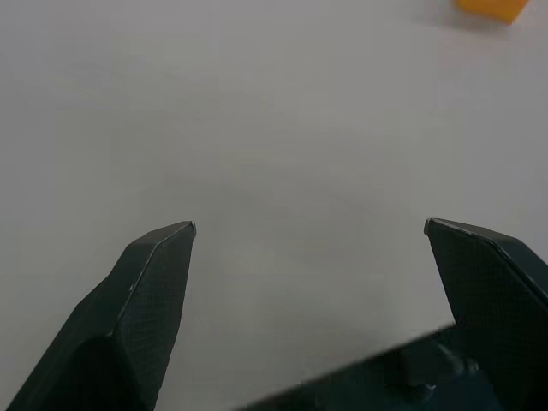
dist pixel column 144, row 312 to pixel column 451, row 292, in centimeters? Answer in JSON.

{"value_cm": 7.3}

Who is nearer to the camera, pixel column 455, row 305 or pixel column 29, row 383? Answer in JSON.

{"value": "pixel column 29, row 383"}

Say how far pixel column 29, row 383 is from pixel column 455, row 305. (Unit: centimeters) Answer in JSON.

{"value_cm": 8.9}

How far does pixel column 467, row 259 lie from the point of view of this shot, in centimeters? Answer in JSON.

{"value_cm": 7.8}

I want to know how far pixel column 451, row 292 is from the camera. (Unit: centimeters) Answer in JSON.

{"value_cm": 8.6}

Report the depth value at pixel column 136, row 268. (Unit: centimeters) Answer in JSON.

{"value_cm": 6.6}

